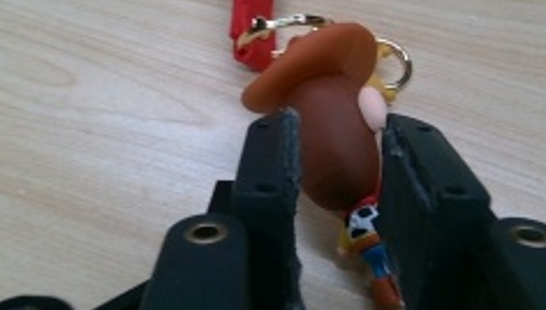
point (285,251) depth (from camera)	77 millimeters
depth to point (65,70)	171 millimeters
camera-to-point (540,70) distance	164 millimeters
